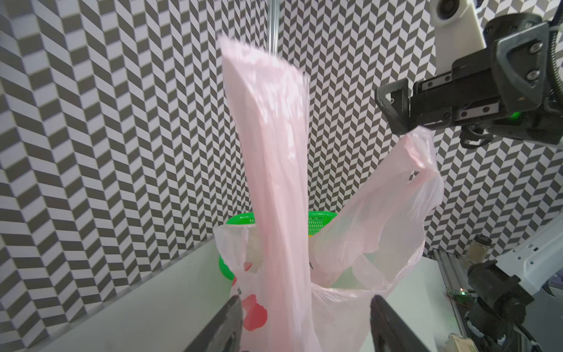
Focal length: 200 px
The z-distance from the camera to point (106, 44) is 350 mm.
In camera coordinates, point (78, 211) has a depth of 365 mm.
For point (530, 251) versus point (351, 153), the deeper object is point (351, 153).
